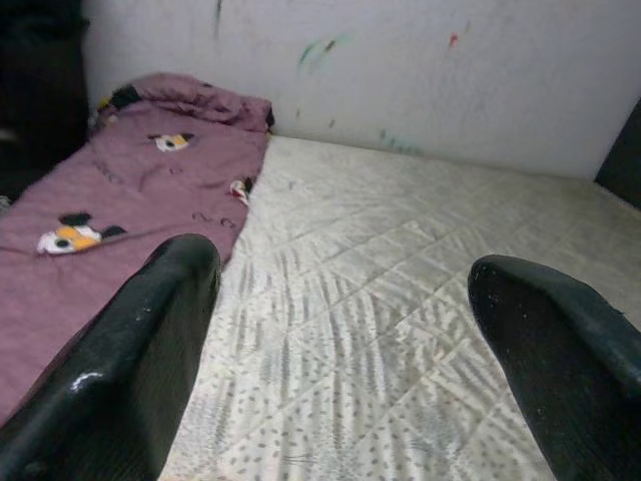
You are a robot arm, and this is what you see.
<question>distance from camera to the surface at (149, 340)?</question>
<answer>~6.3 cm</answer>
<question>camera to the surface at (560, 310) distance pls</question>
<answer>~7.0 cm</answer>
<question>Could you check if the surface at (543, 372) is closer to the camera than 6 cm?</question>
<answer>no</answer>
<question>Which is closest to the camera between the surface at (530, 378) and the surface at (225, 214)?</question>
<answer>the surface at (530, 378)</answer>
<question>Please verify whether the lens is less than 70 cm from the surface at (47, 322).</question>
<answer>yes</answer>
<question>What's the distance from my viewpoint to the surface at (597, 228)?</question>
<answer>~116.1 cm</answer>
<question>Measure how far the surface at (560, 310) and the surface at (597, 228) are from each other.</question>
<answer>~132.4 cm</answer>
<question>I'd like to know the distance between the surface at (530, 378) and the surface at (47, 322).</question>
<answer>~60.5 cm</answer>
